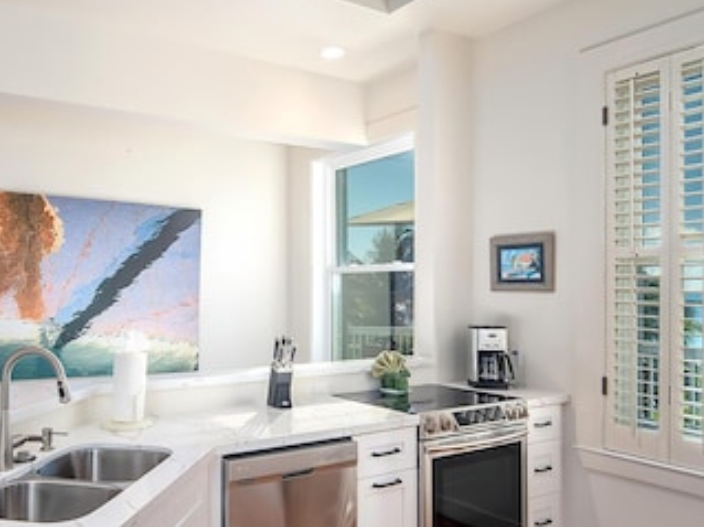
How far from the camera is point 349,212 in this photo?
4746 mm

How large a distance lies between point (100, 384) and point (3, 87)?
1.58 meters

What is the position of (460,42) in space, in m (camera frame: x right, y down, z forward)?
(0.60, -1.30, 3.72)

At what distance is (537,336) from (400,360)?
0.80 m

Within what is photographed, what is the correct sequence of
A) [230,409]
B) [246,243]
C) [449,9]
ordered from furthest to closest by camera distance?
1. [246,243]
2. [449,9]
3. [230,409]

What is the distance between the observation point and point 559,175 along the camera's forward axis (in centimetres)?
335

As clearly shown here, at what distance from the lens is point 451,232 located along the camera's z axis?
11.9ft

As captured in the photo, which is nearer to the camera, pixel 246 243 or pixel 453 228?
pixel 453 228

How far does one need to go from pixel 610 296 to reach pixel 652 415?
0.57m

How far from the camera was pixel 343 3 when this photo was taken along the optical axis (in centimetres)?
310

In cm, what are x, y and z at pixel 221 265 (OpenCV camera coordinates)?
(-104, 2, 453)

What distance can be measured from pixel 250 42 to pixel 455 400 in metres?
2.25

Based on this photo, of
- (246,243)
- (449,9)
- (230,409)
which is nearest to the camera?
(230,409)

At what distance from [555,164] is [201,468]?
243cm

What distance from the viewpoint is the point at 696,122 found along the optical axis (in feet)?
9.46

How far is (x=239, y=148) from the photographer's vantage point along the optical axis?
4662 millimetres

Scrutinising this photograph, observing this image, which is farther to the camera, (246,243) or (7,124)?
(246,243)

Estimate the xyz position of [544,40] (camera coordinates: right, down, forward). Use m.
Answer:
(0.98, -1.19, 3.45)

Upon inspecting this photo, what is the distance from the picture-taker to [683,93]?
2935 millimetres

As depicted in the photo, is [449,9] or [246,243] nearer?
[449,9]

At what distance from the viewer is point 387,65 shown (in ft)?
13.1

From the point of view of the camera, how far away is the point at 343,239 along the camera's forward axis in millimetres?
4792

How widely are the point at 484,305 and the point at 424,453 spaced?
1256 mm
